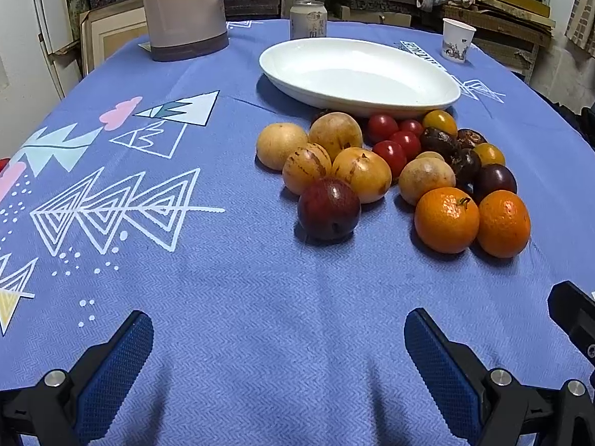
To get the cup located at (455,39) more centred, should the arm rotate the camera a bit left? Format: JSON
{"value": "no"}
With the origin at the can located at (308,19) and x increasing to the right in the image, is the cup located at (455,39)'s x coordinate positive or negative? Format: JSON
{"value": "positive"}
If the true camera distance of the dark plum located at (328,209) were mistakenly recorded as the distance of the can located at (308,19), would the recorded value for the can located at (308,19) be too high or too low? Format: JSON
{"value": "too low"}
